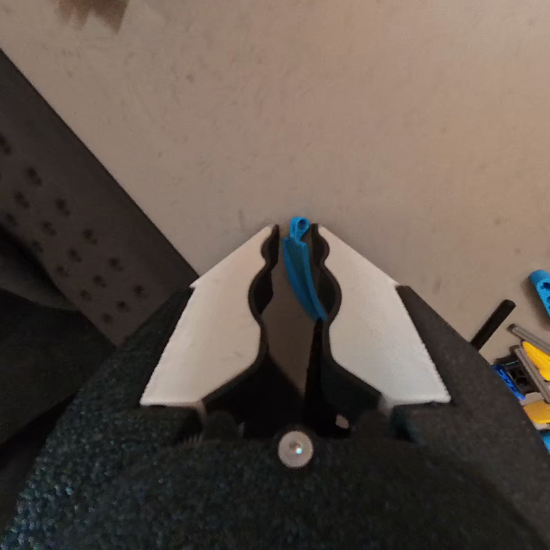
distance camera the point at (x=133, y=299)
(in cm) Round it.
Around 20 centimetres
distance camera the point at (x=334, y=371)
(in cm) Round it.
Around 7 centimetres
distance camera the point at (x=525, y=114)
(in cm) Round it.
Around 10 centimetres
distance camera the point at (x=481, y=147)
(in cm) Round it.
Around 11 centimetres
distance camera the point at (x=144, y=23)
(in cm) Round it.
Around 13 centimetres
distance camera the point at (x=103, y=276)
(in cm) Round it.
Around 20 centimetres
